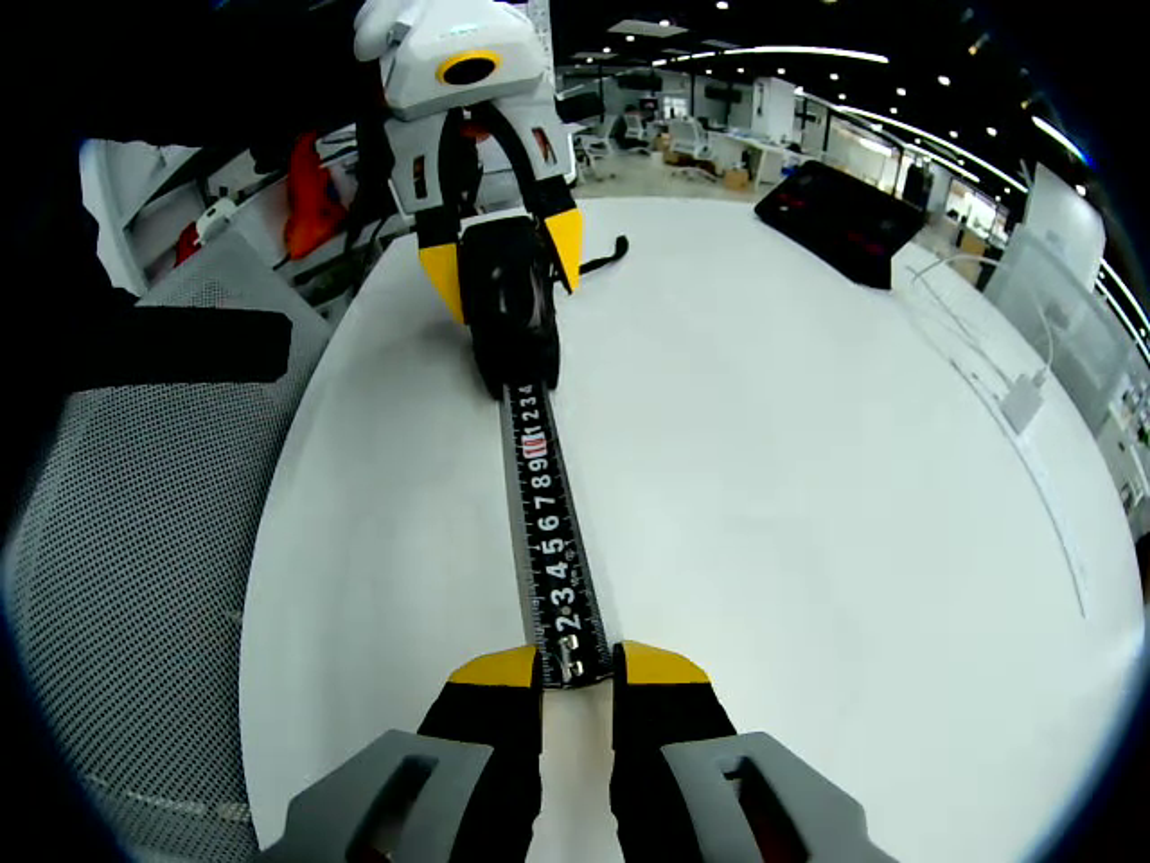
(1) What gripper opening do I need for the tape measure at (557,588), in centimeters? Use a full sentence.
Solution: The estimated width of the tape measure at (557,588) is 2.5cm.
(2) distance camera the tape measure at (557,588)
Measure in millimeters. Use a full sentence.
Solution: Seen from the camera, the tape measure at (557,588) lies at a depth of 130mm.
